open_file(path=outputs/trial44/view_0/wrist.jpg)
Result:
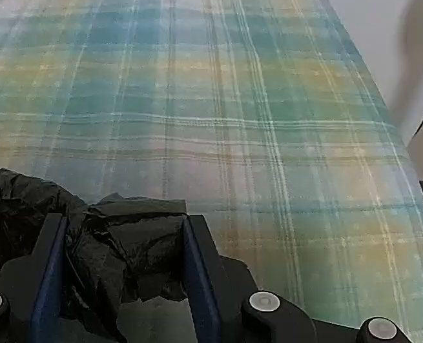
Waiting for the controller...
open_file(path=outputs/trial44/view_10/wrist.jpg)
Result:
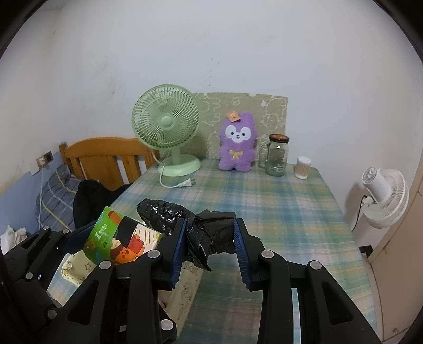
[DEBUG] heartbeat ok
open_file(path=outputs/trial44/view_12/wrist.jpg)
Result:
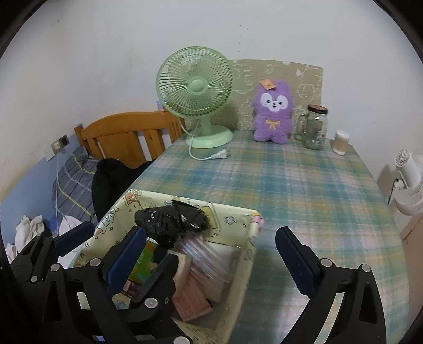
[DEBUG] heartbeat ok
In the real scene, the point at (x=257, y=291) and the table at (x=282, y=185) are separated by 23.7 cm, point to point.
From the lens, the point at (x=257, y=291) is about 18.3 cm away.
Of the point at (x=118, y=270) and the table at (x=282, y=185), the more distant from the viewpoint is the table at (x=282, y=185).
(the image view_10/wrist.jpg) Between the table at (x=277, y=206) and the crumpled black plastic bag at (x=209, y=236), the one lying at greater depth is the table.
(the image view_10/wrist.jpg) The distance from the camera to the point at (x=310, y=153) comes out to 58.9 cm.
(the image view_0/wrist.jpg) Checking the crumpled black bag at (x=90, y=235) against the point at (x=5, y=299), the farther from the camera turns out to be the crumpled black bag at (x=90, y=235).
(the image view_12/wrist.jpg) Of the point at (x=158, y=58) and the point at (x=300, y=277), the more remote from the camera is the point at (x=158, y=58).
